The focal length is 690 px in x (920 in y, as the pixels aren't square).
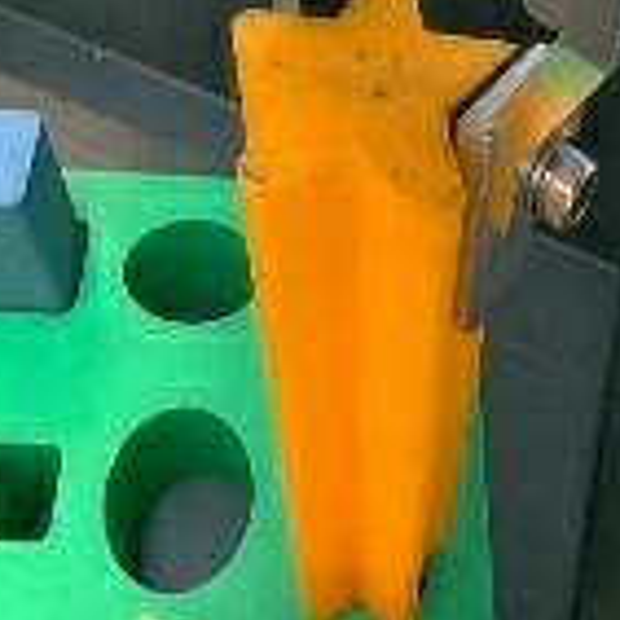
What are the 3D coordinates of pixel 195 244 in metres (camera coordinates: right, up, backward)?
(-0.049, 0.021, -0.307)

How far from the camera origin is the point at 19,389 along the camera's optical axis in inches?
10.51

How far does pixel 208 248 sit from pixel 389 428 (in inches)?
6.62

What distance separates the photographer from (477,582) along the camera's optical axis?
0.233 metres

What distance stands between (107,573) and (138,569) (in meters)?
0.045

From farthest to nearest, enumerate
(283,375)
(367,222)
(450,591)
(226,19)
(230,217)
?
(226,19)
(230,217)
(450,591)
(283,375)
(367,222)

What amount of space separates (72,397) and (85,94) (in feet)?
0.573

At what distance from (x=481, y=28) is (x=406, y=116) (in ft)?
0.693

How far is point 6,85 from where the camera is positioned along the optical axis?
1.298 feet

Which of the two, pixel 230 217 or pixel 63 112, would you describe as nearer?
pixel 230 217

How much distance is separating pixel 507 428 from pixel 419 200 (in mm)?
219

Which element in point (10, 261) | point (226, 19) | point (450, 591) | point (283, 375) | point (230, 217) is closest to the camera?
point (283, 375)

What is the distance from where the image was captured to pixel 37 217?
0.830 ft

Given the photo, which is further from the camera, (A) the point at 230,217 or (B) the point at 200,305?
(B) the point at 200,305

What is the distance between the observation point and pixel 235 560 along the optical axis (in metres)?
0.239

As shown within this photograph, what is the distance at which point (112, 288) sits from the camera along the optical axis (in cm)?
28.4

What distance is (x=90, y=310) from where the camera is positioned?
0.919 ft

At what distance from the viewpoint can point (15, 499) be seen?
0.275 metres

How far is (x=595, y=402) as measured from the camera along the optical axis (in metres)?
0.316

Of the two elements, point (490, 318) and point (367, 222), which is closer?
point (367, 222)

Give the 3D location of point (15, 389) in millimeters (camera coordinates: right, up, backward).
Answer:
(-110, -23, -267)

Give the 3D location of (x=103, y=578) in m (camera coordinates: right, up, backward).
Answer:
(-0.070, -0.069, -0.237)

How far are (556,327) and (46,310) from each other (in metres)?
0.232
